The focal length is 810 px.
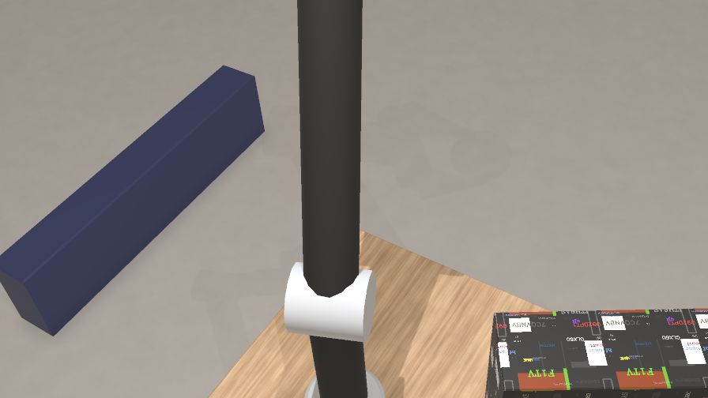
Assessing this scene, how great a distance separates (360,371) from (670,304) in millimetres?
1334

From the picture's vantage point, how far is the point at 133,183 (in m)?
1.937

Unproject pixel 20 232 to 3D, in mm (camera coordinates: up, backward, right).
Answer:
(-89, -2130, -878)

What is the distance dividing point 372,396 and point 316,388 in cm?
5.6

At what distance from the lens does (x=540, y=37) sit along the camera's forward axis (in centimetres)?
260.0

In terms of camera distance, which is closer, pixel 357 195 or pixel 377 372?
pixel 357 195

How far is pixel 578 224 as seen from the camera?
203.2cm

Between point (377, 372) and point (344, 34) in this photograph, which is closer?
point (344, 34)

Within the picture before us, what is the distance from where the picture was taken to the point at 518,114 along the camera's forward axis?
7.678 ft

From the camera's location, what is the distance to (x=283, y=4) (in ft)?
9.284

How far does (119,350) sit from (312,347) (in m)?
1.274

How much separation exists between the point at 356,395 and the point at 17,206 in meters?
1.731

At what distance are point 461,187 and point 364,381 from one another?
1444 millimetres

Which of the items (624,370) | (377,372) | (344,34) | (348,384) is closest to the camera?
(624,370)

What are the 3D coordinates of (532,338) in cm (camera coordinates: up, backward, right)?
(-8.7, -50.2, 11.1)

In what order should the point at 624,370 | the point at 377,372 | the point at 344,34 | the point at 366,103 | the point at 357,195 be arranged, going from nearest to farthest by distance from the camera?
the point at 624,370
the point at 344,34
the point at 357,195
the point at 377,372
the point at 366,103

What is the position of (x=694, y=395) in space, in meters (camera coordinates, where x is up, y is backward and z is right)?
(-0.116, -0.478, 0.201)

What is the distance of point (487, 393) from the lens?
1.870ft

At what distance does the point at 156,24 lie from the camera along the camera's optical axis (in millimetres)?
2791

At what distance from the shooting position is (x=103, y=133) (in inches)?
94.23

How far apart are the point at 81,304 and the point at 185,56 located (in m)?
1.020

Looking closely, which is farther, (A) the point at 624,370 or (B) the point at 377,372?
(B) the point at 377,372

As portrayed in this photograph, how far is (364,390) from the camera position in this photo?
0.751m
